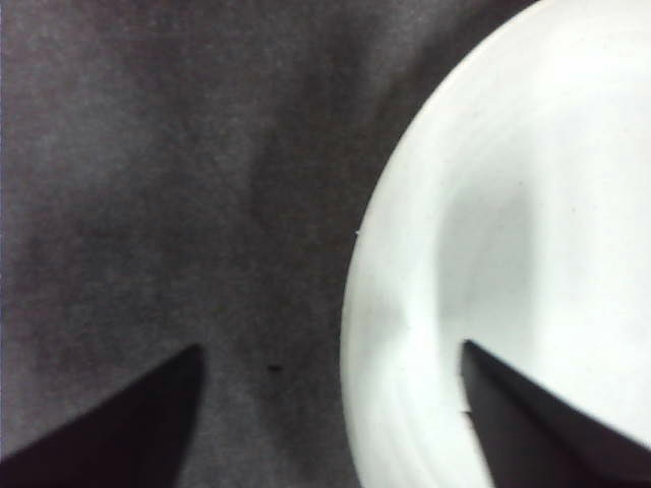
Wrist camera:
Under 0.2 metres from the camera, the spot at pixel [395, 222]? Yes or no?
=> Yes.
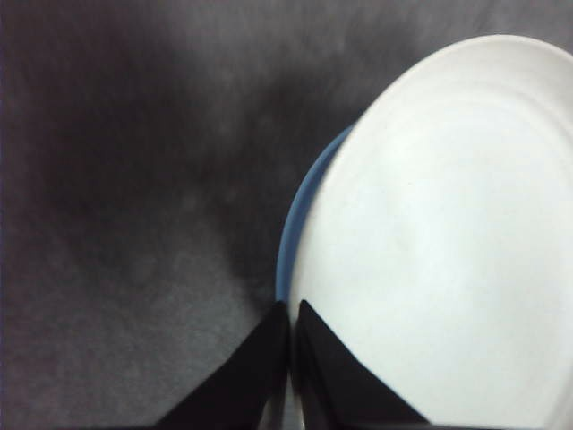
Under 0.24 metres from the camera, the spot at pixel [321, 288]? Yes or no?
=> Yes.
